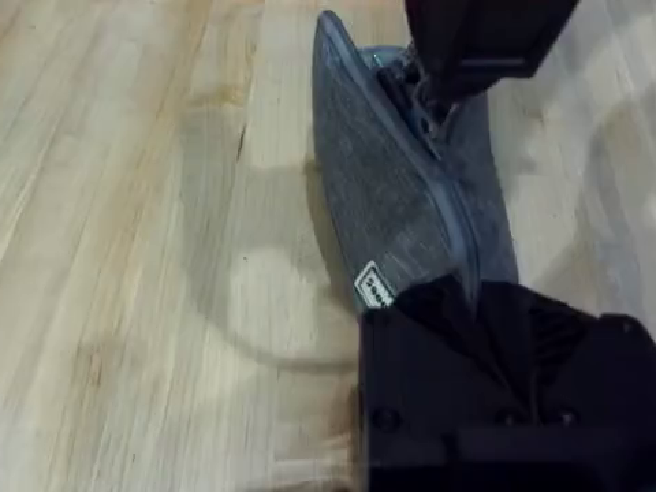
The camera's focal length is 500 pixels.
Is the spot at <279, 185> more in the foreground than the fabric bag at pixel <386, 192>? Return JSON. -> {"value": false}
Is the spot at <144, 268> farther from the camera than the spot at <145, 463>? Return JSON. -> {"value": true}
distance from the fabric bag at pixel <386, 192> to the spot at <279, 185>? Measure in inches. Round it. Return JSON. -> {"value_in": 5}
Could you tell me how far apart the spot at <18, 74> and the spot at <144, 268> really are? Measure in inches. Round it. Return JSON. -> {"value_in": 9}
Report the point-to-point distance between the spot at <138, 204> and the spot at <145, 463>. Measure in inches. Round it. Return JSON. -> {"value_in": 6}
Give me the range from the camera to the spot at <99, 41>. Measure in inches. Round it. Return JSON. -> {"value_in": 16}
From the viewpoint of this shot, is the spot at <18, 74> under 10 inches away? Return JSON. -> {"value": false}
If I'm looking through this camera, how far away is the spot at <442, 86>? Measure in inches. Round it. Return JSON. -> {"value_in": 7}
